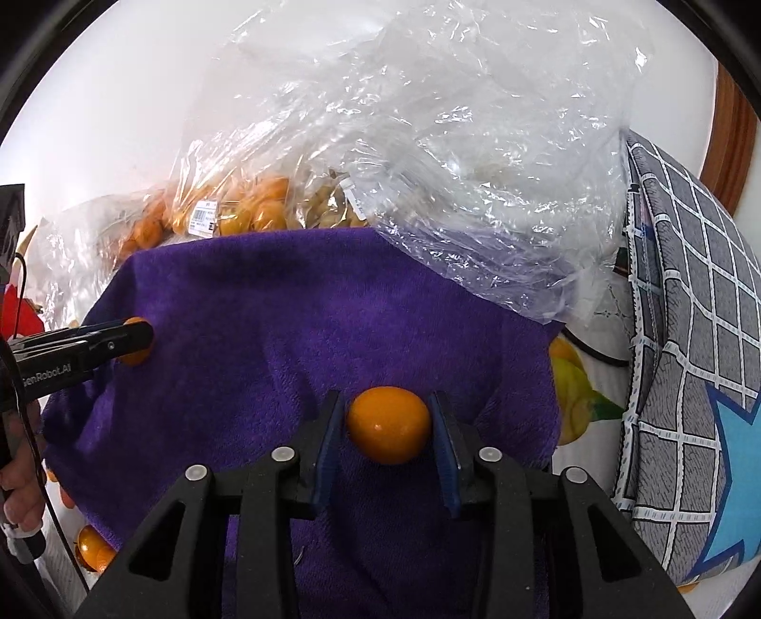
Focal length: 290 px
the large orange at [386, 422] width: 3cm
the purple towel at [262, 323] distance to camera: 17cm
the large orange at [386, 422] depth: 10cm
